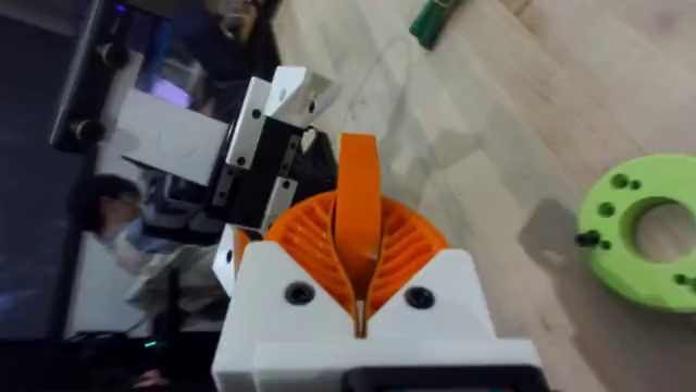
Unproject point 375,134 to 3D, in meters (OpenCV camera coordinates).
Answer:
(0.028, -0.069, 0.491)

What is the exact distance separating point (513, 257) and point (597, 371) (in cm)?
9.1

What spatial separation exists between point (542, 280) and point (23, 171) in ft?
7.523

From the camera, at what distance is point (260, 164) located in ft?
1.046

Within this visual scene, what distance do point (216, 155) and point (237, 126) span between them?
33 mm

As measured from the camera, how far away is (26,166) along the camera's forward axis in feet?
6.111

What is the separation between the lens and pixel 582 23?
0.301 metres

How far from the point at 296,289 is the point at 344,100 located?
456 millimetres

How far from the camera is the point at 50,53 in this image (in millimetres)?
2046

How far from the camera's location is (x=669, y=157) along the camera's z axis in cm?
22.2

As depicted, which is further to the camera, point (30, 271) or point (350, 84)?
point (30, 271)

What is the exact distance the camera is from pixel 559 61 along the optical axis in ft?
1.017

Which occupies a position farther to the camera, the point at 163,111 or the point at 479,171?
the point at 479,171

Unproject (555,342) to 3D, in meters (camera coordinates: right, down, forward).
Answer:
(0.139, 0.105, 0.273)

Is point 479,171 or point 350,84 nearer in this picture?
point 479,171

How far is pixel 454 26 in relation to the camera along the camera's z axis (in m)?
0.412

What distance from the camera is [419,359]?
0.353 feet

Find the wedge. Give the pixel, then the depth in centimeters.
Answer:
(359,201), 17.5 centimeters
